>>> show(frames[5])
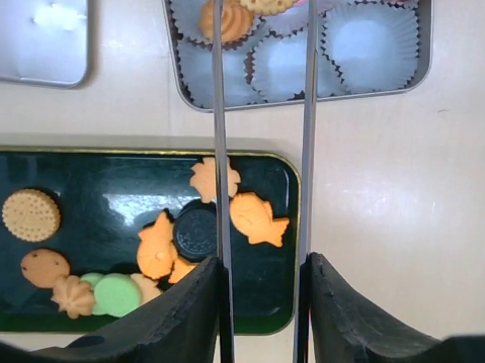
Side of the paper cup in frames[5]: right.
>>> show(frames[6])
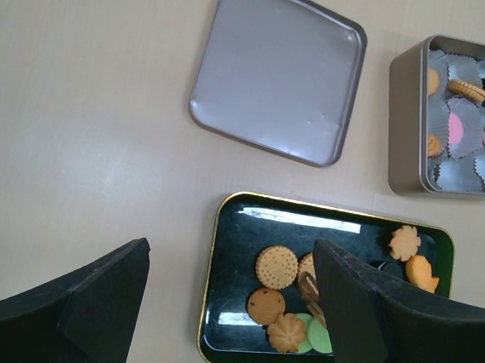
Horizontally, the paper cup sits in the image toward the right.
